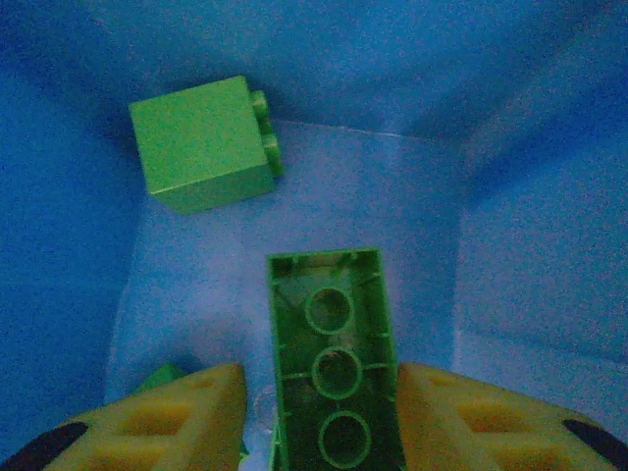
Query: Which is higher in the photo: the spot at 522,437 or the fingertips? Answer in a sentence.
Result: The fingertips are higher in the photo.
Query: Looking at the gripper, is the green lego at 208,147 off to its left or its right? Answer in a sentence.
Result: The side of the gripper that the green lego at 208,147 is on is the left.
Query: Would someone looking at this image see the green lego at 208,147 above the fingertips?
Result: Yes.
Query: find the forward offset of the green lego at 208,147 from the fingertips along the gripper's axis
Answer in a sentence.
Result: The approach depth from the fingertips to the green lego at 208,147 is about 5.2 centimeters.
